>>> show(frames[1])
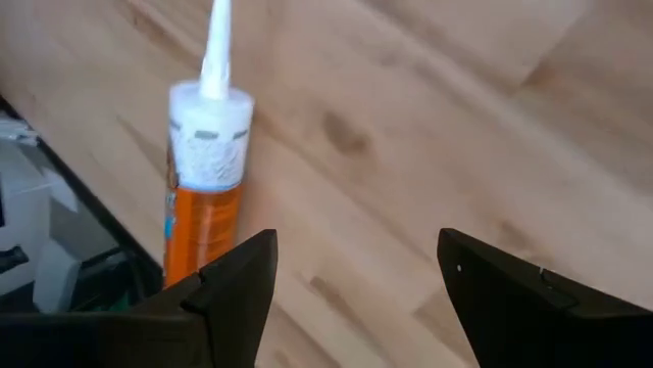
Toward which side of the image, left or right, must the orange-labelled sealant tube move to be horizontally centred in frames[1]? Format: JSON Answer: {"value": "right"}
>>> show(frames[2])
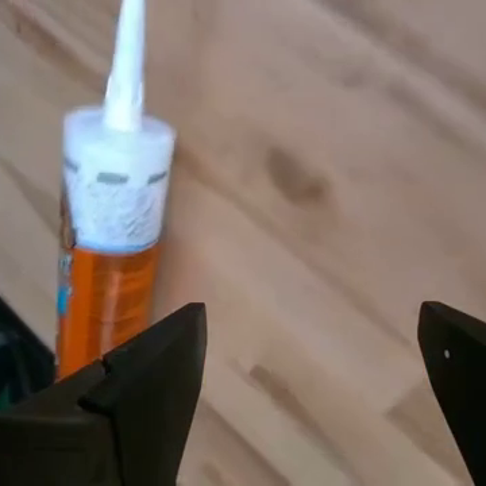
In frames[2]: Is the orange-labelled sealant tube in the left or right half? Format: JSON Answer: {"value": "left"}
